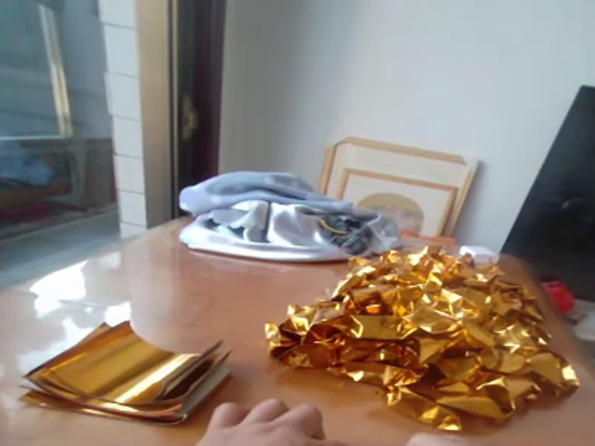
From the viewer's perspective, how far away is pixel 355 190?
65.24 inches

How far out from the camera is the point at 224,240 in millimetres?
950

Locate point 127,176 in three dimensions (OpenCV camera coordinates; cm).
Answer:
(-50.9, -16.3, 164.2)

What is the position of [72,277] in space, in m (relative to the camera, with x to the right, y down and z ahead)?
(-1.778, 0.602, 4.009)

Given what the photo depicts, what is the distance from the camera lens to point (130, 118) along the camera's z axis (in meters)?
1.561

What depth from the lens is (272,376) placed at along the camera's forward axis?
1.739 ft

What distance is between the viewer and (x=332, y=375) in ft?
1.586

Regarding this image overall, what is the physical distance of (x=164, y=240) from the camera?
165.1 centimetres

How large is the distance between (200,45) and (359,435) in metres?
1.331

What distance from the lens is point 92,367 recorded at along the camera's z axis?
426 mm

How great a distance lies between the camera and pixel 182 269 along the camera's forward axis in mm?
1650

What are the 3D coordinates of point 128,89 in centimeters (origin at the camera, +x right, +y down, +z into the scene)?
(-43.6, -44.0, 152.6)

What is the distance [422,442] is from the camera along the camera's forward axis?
0.963 feet
